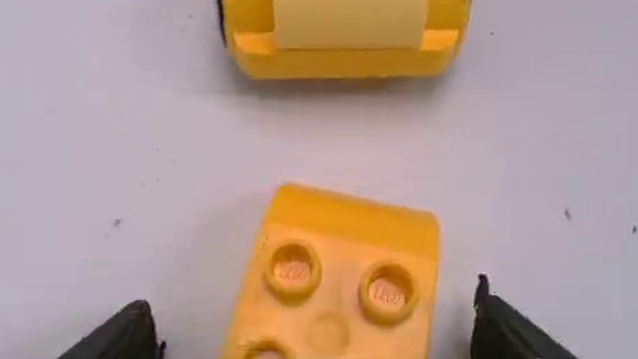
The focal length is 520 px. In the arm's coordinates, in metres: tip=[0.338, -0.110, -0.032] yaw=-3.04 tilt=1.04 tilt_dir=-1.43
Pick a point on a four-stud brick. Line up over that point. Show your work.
Four-stud brick: at (328, 331)
Where the gripper would land: (315, 327)
Offset right in the image ≈ 0.004 m
Offset up in the image ≈ -0.004 m
Image right, in the arm's axes = (cos(yaw), sin(yaw)) = (cos(-3.04), sin(-3.04)) = (-0.995, -0.101)
Image up, in the arm's axes = (-sin(yaw), cos(yaw)) = (0.101, -0.995)
Move = offset right * image right + offset up * image up = 0.004 * (-0.995, -0.101) + (-0.004) * (0.101, -0.995) = (-0.004, 0.004) m
Target = tip + move = (0.338, -0.110) + (-0.004, 0.004) = (0.334, -0.106) m
Distance to move = sqrt((-0.004)^2 + 0.004^2) = 0.006 m
Lined up before the move (within 0.02 m)? 0.006 < 0.02, so yes
